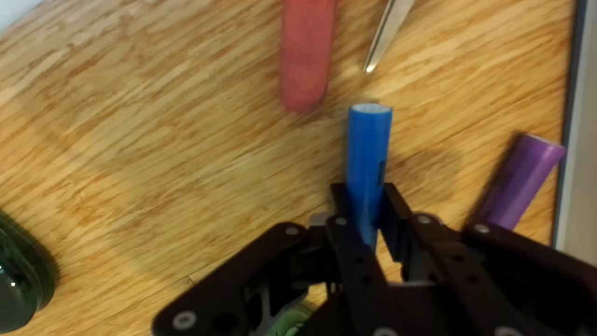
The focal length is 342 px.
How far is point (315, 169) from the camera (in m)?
0.17
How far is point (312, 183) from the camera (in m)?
0.17
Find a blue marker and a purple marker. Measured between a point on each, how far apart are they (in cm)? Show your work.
Blue marker: pixel (369, 144), depth ≈ 14.3 cm
Purple marker: pixel (522, 183), depth ≈ 16.2 cm
Offset across the image ≈ 7.8 cm
Depth offset = 16.2 - 14.3 = 1.9 cm
Total distance = sqrt(offset across the image^2 + depth offset^2) = sqrt(7.8^2 + 1.9^2) = 8.0 cm
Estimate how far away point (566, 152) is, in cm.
16.9
